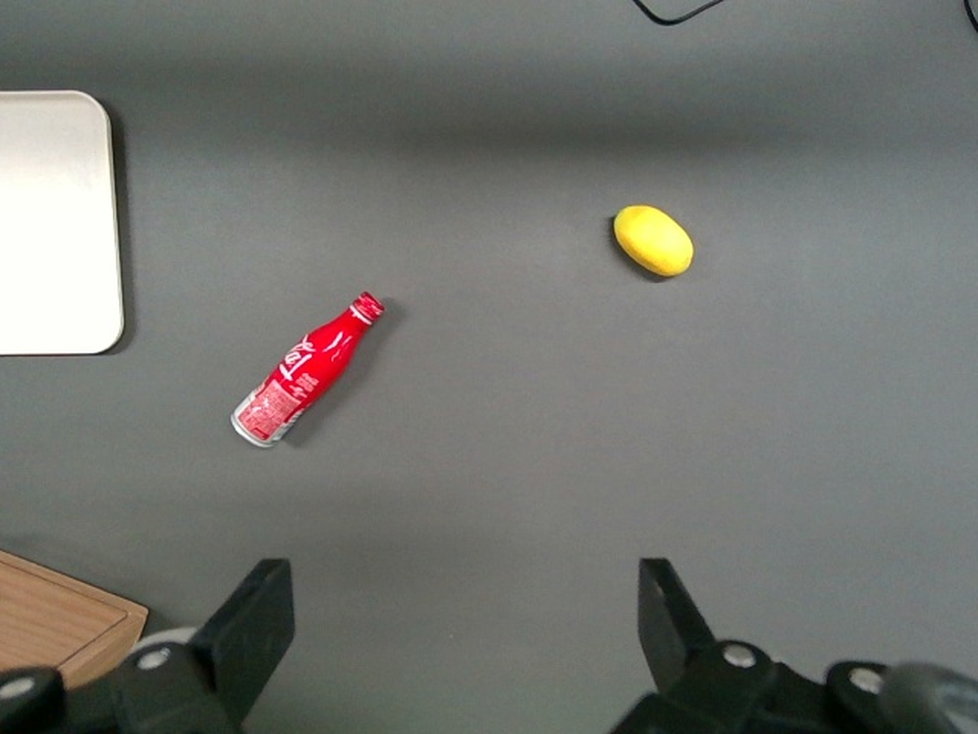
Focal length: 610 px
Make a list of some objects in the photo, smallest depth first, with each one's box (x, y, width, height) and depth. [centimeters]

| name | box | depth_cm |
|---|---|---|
| yellow lemon | [614, 205, 80, 72] | 54.2 |
| red coca-cola bottle | [231, 292, 153, 156] | 54.8 |

